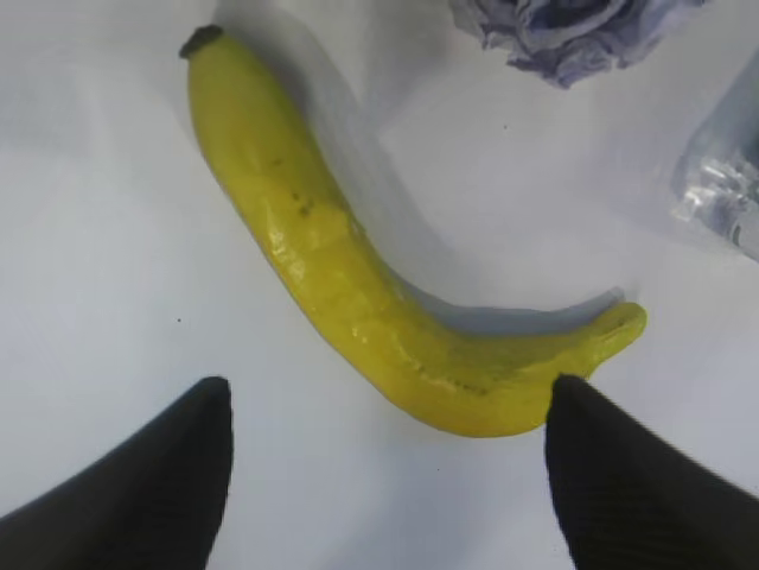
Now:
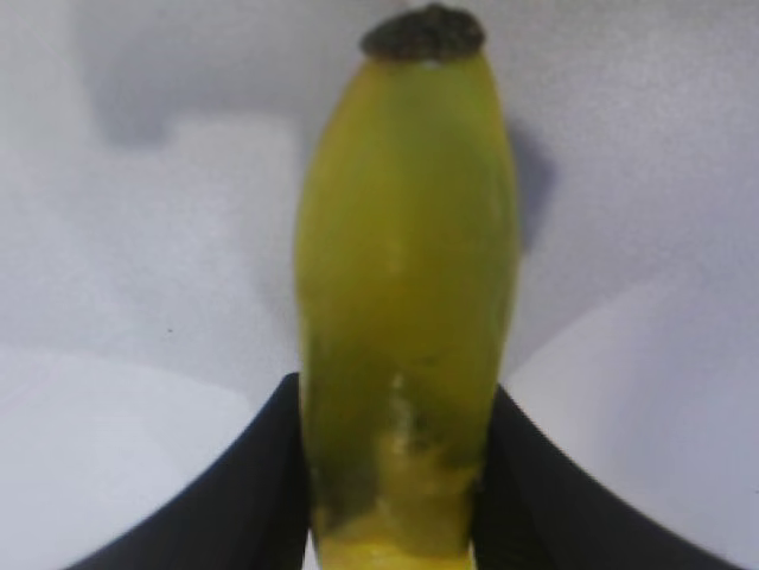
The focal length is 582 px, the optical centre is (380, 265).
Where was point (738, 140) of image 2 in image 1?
[460, 125]
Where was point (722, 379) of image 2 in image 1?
[455, 278]
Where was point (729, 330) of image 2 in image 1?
[458, 243]
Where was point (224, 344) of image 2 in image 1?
[161, 197]
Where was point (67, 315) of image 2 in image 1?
[62, 153]
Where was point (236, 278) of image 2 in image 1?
[183, 149]
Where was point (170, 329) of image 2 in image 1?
[129, 178]
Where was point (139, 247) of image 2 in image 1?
[128, 115]
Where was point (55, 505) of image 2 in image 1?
out of view
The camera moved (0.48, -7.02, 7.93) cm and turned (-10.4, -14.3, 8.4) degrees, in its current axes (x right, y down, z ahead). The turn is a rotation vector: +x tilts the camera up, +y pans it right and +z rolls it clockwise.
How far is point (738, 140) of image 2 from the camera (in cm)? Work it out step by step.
Match in image 1: (460, 125)
Lens distortion: small
With the camera's turn undone = (460, 125) rotated by (10.4, 14.3, -8.4) degrees = (594, -31)
Parallax in y = -31 - 140 = -171 px
Pixels from centre = -31 - 265 = -296 px
Depth = (focal length * move down - pixels from centre * move ahead) / parallax = (582 * (-7.02) - (-296) * 7.93) / (-171) = (-4085.64 - (-2347.28)) / (-171) = -1738.36 / (-171) = 10.2 cm
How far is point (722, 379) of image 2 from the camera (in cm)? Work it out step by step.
Match in image 1: (455, 278)
Lens distortion: small
With the camera's turn undone = (455, 278) rotated by (10.4, 14.3, -8.4) degrees = (606, 145)
Parallax in y = 145 - 379 = -234 px
Pixels from centre = 145 - 265 = -120 px
Depth = (focal length * move down - pixels from centre * move ahead) / parallax = (582 * (-7.02) - (-120) * 7.93) / (-234) = (-4085.64 - (-951.6)) / (-234) = -3134.04 / (-234) = 13.4 cm
